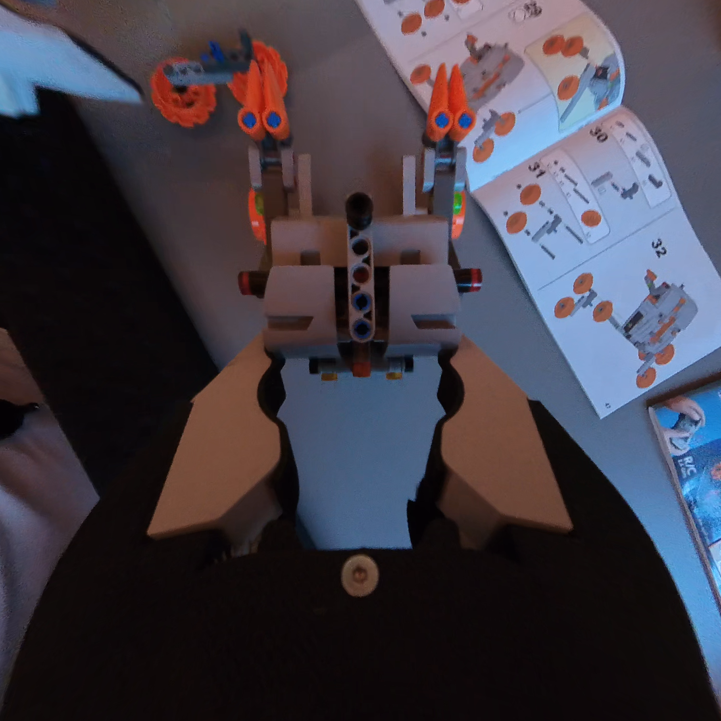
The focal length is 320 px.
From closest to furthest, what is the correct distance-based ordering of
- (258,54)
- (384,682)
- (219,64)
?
(384,682) < (219,64) < (258,54)

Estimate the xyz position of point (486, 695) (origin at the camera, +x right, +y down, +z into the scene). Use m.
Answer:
(0.015, 0.041, 0.040)

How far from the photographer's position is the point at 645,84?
0.219 m

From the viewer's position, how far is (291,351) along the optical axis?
0.109 m

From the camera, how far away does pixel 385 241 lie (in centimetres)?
10.2

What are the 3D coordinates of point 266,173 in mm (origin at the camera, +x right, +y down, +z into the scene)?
(-35, -70, 118)

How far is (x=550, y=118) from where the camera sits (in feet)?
0.681

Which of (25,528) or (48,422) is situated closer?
(25,528)

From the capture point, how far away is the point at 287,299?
101 millimetres

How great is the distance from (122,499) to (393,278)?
87 mm

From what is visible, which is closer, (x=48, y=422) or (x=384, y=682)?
(x=384, y=682)

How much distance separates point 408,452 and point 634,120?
278 mm

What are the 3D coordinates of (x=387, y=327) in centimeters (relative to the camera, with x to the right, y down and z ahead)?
(0.9, -1.2, 10.9)

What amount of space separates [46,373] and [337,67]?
27.8 centimetres

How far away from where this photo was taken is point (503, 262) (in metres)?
0.222

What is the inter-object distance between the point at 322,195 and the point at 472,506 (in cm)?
21.7

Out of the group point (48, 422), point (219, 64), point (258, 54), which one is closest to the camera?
point (219, 64)

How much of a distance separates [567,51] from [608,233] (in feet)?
0.397

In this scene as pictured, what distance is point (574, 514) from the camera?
6.3cm

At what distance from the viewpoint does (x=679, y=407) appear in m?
0.220

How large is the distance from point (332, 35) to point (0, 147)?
8.87 inches

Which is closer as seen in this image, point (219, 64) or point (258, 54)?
point (219, 64)

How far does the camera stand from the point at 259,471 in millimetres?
72
